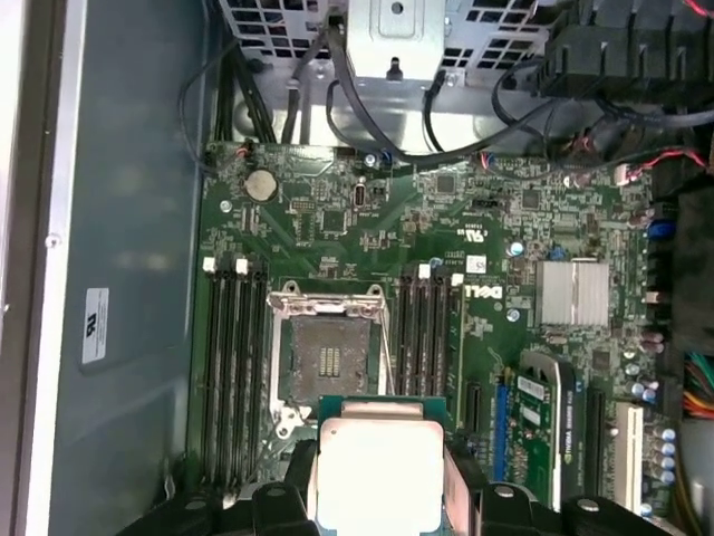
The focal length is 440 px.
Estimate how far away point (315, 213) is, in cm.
29.8
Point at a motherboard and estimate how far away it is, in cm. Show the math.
Pixel: (472, 287)
Opposite edges: (194, 313), (656, 339)
Size in pixels = sqrt((656 - 194)**2 + (339 - 313)**2) = 463 px
Physical size ~ 30.7 cm
Distance = focal length * physical size / size in pixels = 440 * 30.7 / 463 = 29.2 cm
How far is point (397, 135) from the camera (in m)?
0.32
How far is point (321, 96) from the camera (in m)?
0.32
